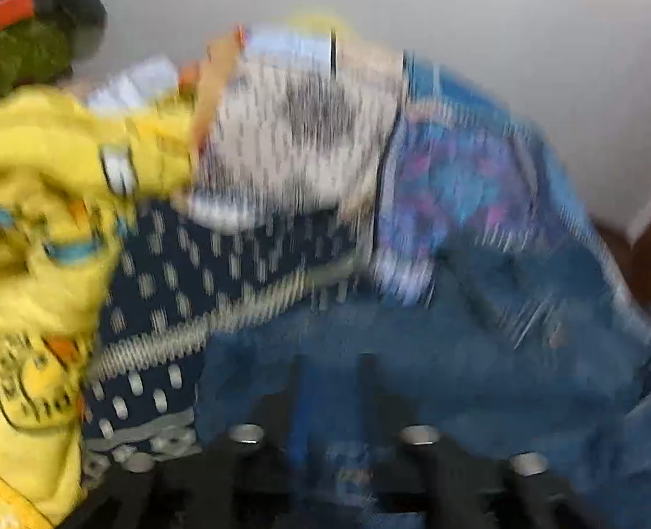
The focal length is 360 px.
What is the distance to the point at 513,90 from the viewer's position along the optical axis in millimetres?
1195

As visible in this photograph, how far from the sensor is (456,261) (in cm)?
27.7

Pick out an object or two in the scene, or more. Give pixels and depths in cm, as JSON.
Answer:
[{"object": "denim garment", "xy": [481, 367], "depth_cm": 21.6}]

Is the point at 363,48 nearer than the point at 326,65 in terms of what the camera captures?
No

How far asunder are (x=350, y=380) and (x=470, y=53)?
1.358 metres

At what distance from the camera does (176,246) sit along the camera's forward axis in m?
0.245

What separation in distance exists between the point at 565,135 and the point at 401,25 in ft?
3.014

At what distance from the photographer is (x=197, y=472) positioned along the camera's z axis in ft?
0.204

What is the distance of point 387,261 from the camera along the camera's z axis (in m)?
0.328

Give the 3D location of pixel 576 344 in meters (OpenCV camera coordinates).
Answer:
(0.196, 0.061, 0.224)

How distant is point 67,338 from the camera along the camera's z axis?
0.646 feet

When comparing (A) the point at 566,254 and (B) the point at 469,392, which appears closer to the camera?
(B) the point at 469,392

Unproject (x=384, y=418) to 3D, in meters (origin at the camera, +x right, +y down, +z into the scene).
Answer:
(0.015, 0.038, 0.082)

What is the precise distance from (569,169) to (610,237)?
2.162 ft

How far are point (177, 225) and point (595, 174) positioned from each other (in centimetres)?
199.7

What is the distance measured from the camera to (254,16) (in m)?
1.020

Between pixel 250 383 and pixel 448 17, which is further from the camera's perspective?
pixel 448 17

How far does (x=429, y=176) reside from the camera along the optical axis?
41.7 centimetres
